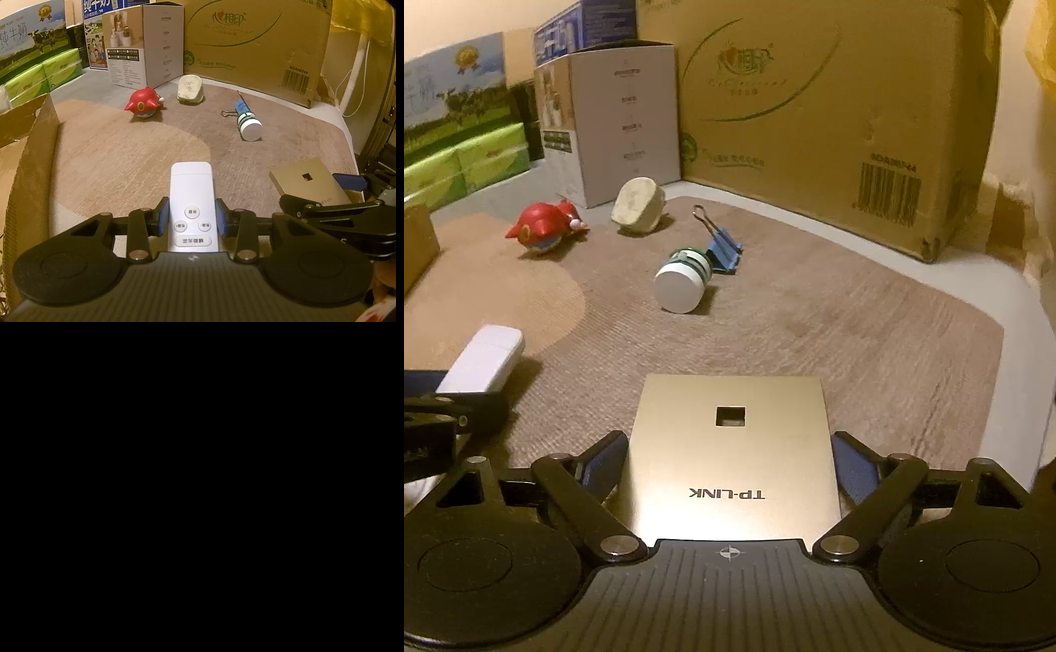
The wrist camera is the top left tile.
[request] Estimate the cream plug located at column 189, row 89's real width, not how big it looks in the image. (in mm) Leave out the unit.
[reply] 44
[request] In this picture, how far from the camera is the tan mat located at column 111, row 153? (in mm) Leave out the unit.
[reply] 219
